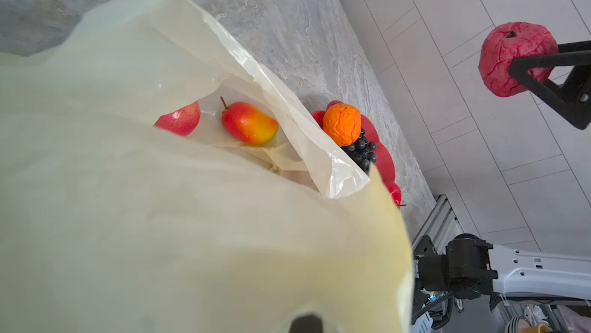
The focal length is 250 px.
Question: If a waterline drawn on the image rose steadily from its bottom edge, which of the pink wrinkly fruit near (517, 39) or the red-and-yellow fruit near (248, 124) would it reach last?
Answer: the pink wrinkly fruit

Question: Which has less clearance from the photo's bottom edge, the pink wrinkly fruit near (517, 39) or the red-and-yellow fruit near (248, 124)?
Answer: the red-and-yellow fruit

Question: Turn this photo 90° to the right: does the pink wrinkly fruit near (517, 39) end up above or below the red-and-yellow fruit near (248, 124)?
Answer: below

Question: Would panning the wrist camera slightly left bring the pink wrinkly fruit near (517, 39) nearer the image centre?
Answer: no

